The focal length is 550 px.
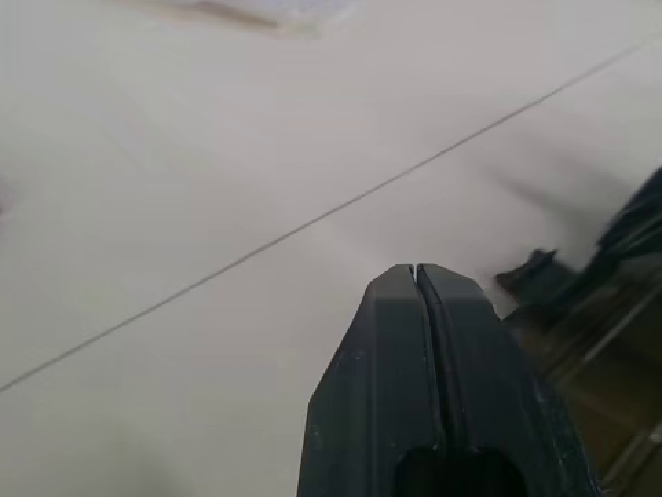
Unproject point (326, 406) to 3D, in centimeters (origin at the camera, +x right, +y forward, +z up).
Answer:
(0.0, 6.8, -2.0)

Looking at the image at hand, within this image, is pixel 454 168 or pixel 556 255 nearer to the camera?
pixel 556 255

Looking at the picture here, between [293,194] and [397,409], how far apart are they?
218 millimetres

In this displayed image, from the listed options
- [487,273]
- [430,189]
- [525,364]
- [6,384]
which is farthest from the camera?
[430,189]

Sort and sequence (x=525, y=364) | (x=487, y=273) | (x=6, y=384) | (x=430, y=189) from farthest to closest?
(x=430, y=189)
(x=487, y=273)
(x=6, y=384)
(x=525, y=364)

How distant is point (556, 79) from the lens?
16.15 inches

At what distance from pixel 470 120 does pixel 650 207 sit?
15.9 cm

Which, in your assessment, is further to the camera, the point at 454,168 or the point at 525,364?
the point at 454,168

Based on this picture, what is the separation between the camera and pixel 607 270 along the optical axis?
0.716 feet

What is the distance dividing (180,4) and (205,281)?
30.9 cm

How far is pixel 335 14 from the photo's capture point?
45.8 centimetres

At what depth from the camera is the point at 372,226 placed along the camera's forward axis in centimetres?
25.7

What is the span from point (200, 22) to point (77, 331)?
0.982 ft

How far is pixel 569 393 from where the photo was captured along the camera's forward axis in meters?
0.186

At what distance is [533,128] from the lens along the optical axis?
13.56 inches

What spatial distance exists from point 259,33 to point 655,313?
33.5 centimetres

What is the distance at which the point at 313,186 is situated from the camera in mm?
278

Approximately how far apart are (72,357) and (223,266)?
0.217ft

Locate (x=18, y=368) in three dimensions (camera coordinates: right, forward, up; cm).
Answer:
(-10.5, 18.8, -4.0)

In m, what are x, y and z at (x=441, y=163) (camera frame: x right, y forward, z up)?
(0.062, 0.304, 0.048)

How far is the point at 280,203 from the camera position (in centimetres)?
26.6

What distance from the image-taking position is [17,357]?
19.2cm

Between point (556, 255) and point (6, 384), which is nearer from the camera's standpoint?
point (6, 384)
